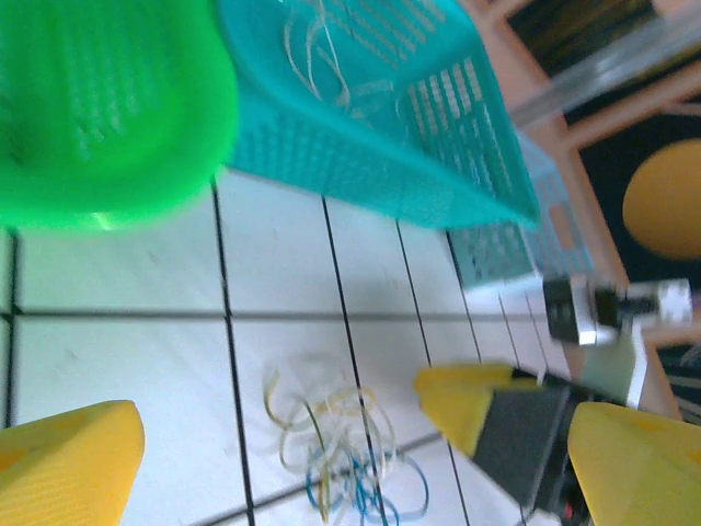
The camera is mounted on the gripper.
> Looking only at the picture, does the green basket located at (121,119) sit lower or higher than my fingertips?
Higher
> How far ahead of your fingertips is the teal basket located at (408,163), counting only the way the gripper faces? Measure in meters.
0.176 meters
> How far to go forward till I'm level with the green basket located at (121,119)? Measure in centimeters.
11.7 centimeters
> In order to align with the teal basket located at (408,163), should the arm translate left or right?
Right
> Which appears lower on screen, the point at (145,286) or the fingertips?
The fingertips
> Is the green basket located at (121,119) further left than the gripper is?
Yes
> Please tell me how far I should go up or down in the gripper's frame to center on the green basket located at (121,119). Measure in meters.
Up: 0.047 meters
